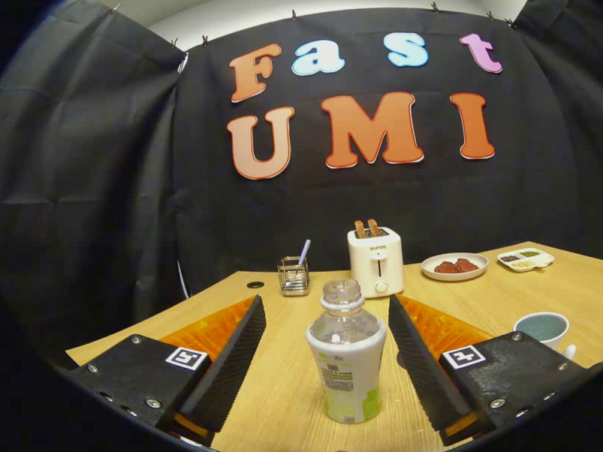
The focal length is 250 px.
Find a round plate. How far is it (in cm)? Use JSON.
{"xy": [450, 257], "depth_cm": 59.5}
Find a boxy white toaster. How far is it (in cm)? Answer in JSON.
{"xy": [373, 251], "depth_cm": 47.8}
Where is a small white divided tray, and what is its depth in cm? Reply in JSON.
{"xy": [534, 259], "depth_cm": 44.9}
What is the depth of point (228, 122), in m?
0.907
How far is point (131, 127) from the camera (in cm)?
70.2
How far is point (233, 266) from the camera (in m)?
0.876
